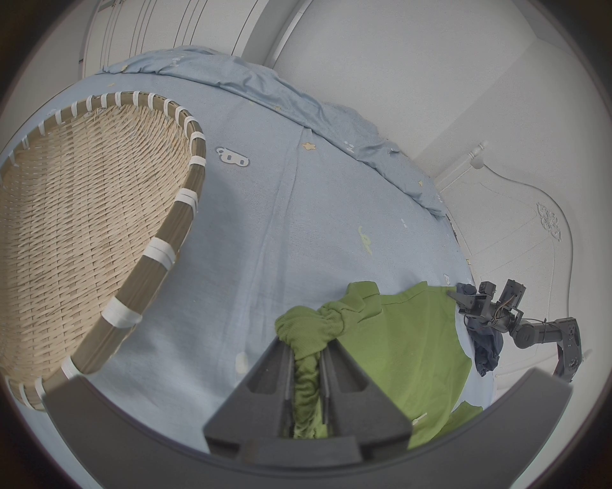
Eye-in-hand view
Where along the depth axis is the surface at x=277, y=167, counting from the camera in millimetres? 237 mm
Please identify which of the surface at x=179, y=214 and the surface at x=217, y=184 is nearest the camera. the surface at x=179, y=214
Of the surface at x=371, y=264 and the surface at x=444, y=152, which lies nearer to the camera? the surface at x=371, y=264
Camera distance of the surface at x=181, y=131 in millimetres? 104 mm
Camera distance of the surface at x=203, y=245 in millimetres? 129 mm
